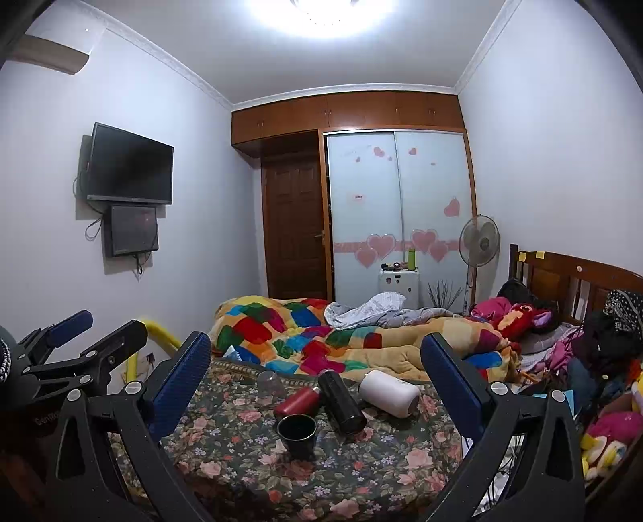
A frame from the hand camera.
Which is the far one, the point at [358, 99] or the point at [304, 258]? Tell me briefly.

The point at [304, 258] is farther.

How far is the point at [187, 411] from where the picture was taken? In m, please. Tell me briefly.

Roughly 0.54 meters from the viewpoint.

Tell me how far into the scene the point at [227, 78] sits, measured from the camera. In m, please. Tell me briefly.

I'd estimate 1.76 meters.

Between the point at [304, 258] and the point at [358, 99], what's the distance? In m, please. Tell me briefly.

About 2.00 meters, straight-line.

